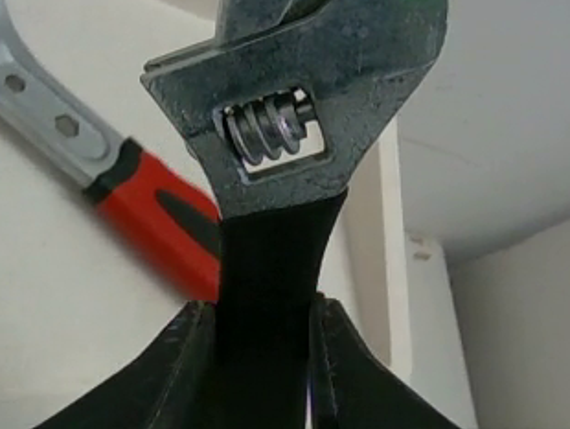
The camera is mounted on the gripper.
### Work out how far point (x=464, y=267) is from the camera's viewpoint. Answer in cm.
88.2 centimeters.

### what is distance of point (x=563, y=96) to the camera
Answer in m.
0.549 meters.

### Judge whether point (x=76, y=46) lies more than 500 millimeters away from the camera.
No.

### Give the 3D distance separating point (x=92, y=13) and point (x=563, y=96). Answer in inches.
15.5 inches.

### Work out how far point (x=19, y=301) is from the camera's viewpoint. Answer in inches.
8.6 inches.

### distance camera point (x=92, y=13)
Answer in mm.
280 millimeters.

